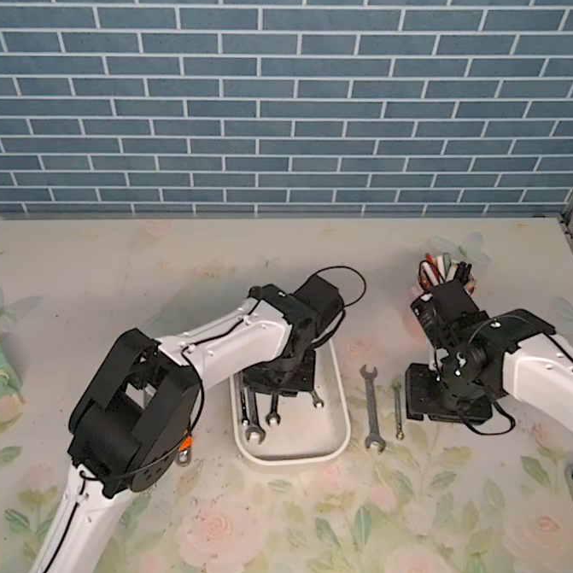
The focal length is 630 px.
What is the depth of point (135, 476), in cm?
56.2
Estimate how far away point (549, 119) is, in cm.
110.2
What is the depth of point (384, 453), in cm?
92.7
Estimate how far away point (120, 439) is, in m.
0.573
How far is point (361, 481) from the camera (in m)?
0.902
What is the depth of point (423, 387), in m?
0.792
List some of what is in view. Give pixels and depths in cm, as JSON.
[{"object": "silver double open-end wrench", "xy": [373, 440], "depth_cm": 93.3}]
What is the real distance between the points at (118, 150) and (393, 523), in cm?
77.2
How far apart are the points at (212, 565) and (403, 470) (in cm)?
30.1
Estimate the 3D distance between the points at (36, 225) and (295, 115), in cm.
55.0
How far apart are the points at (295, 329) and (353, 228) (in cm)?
55.0
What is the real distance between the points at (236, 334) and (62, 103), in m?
0.621
